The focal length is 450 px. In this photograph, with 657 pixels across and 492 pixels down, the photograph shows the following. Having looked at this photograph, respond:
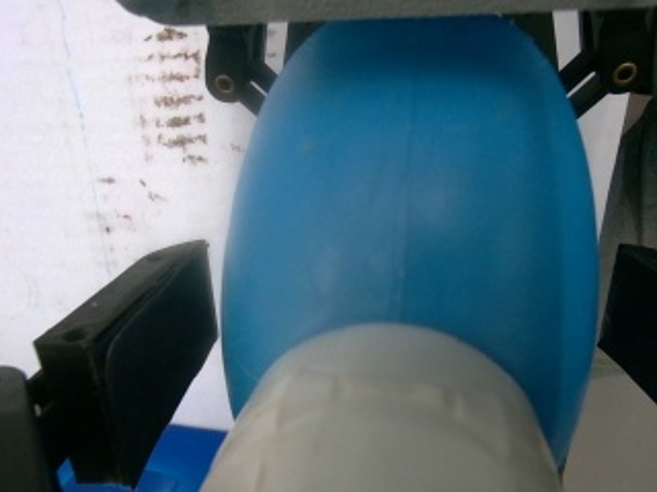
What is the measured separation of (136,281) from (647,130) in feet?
1.365

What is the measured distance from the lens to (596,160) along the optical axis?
224 millimetres

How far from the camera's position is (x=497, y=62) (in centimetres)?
7.0

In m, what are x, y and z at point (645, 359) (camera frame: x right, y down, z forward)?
(0.061, 0.022, 0.081)

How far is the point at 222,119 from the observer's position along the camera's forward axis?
10.07 inches

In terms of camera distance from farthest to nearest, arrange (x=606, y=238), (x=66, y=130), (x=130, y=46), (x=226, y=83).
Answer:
(x=606, y=238), (x=66, y=130), (x=130, y=46), (x=226, y=83)

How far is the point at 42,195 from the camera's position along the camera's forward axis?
0.295 m

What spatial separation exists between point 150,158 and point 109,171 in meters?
0.029

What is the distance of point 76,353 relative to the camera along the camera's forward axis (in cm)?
6.4

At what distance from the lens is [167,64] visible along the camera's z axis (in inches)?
9.93

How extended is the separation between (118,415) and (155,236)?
0.233 metres

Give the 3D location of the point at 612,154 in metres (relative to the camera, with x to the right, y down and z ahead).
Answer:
(0.149, -0.048, 0.221)

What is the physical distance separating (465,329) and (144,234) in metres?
0.263

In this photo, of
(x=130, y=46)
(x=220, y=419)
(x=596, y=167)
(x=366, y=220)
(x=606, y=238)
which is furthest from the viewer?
(x=606, y=238)

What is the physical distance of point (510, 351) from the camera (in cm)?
6.5

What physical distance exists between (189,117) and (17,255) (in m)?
0.161

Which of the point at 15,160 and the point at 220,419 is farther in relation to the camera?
the point at 220,419

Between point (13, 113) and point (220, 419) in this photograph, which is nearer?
point (13, 113)

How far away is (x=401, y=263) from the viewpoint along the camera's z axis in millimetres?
64

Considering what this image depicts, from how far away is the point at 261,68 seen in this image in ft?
0.388

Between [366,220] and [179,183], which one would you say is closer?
[366,220]

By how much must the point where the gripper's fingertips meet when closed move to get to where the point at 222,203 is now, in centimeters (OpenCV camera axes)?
(-8.1, -3.3, 16.0)

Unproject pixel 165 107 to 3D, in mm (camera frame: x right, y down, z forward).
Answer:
(-92, -79, 260)

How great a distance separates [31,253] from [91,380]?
294mm

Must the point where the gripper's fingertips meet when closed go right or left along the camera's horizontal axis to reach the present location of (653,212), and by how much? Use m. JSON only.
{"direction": "right", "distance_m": 0.256}

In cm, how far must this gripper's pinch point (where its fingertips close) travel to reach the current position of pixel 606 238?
34.3

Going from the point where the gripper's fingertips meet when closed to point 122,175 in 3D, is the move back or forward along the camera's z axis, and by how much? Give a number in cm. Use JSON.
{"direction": "forward", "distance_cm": 16.7}
